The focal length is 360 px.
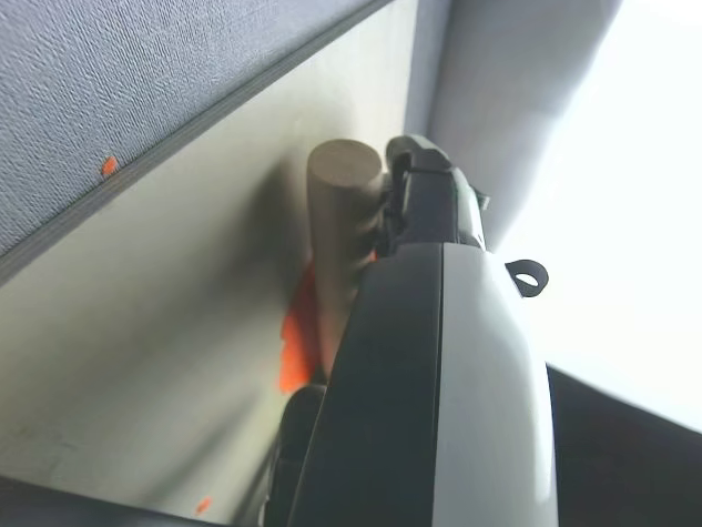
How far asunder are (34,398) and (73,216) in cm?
3.9

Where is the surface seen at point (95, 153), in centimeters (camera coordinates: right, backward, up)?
(-5.2, -7.6, 2.2)

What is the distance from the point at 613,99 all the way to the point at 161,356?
0.319m

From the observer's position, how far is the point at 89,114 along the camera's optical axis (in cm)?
7.2

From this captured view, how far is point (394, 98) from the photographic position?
19.3 centimetres

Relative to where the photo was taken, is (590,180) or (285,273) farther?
(590,180)

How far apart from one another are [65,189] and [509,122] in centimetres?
29.0

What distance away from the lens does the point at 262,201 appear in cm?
12.3

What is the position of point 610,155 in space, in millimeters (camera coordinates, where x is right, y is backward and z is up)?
(211, -275, 88)

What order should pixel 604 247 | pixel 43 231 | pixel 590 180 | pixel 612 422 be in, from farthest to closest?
pixel 612 422, pixel 604 247, pixel 590 180, pixel 43 231

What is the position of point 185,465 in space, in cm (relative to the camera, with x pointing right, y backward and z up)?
(-6.5, -14.0, -7.9)

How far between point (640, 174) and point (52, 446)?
0.380m

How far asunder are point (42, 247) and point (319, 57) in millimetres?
96

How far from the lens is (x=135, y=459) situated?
0.112 m

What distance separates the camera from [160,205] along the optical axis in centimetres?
8.8

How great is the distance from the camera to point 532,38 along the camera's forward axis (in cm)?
23.3

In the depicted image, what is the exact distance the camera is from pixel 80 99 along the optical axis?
7.0 cm

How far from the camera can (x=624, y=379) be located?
446 mm

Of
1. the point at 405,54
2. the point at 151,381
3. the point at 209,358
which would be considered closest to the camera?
the point at 151,381

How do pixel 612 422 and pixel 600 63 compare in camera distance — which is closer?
pixel 600 63

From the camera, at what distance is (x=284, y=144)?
123 millimetres

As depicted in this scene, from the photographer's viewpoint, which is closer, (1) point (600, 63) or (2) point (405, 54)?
(2) point (405, 54)

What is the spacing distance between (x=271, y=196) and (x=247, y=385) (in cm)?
8.9
